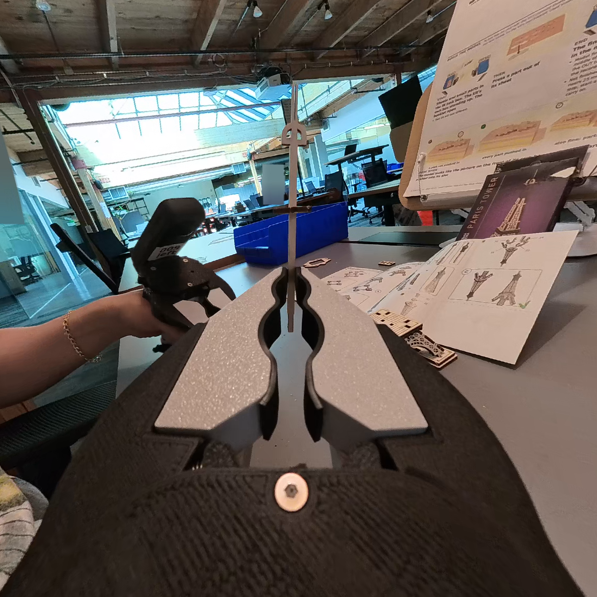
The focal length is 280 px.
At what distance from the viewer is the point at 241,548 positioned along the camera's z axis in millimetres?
44

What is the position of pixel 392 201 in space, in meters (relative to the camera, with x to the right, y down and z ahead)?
(0.712, -0.744, 2.174)

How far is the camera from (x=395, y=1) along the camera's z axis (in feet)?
15.705

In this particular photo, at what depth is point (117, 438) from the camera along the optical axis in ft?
0.199

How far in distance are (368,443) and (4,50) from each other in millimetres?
5575

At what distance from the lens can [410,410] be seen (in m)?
0.069

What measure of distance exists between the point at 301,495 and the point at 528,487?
0.165 meters

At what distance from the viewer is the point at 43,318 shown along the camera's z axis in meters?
3.945

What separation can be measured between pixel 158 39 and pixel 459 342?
5814 millimetres

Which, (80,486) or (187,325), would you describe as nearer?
(80,486)

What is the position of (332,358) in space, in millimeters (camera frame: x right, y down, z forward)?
(10, 17, 82)

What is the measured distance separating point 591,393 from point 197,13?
5.592 meters

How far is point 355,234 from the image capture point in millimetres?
886

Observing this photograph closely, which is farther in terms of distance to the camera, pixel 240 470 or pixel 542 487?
pixel 542 487

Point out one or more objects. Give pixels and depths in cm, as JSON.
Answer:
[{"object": "kit box", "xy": [516, 208], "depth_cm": 33.8}, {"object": "blue bin", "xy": [320, 228], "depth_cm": 77.7}, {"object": "guide board", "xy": [538, 67], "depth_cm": 37.7}]

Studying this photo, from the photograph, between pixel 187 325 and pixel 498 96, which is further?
pixel 498 96

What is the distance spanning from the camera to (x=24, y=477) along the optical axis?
1.094 feet

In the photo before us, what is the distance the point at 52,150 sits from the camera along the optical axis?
3888mm
